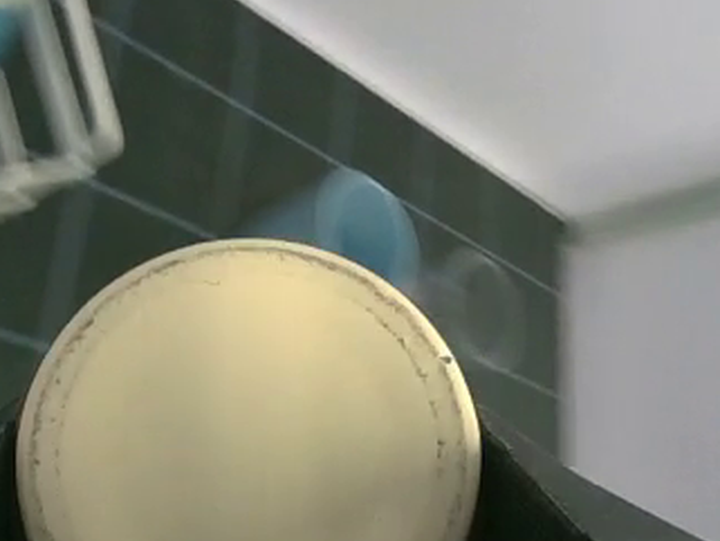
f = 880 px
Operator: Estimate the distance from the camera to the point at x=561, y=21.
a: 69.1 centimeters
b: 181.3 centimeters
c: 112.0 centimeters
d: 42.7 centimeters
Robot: a: 69.1 centimeters
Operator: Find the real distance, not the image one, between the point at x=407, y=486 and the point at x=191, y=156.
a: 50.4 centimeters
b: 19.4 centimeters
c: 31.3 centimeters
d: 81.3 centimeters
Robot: a: 50.4 centimeters
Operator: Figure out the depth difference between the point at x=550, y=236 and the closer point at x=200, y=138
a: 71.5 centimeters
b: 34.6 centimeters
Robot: b: 34.6 centimeters
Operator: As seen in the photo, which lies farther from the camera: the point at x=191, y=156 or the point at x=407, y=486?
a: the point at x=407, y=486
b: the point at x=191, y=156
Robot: b: the point at x=191, y=156
